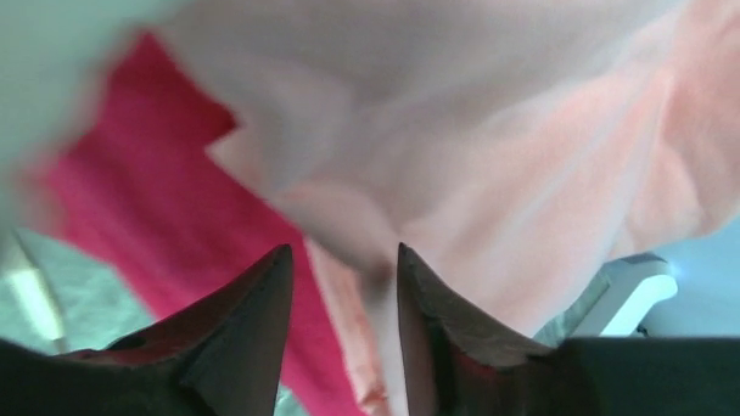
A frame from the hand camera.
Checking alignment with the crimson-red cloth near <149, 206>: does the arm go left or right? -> Left, as far as I can tell.
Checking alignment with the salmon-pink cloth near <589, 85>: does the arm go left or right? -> Right, as far as I can tell.
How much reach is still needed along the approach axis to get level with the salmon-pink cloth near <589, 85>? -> About 0.053 meters, forward only.
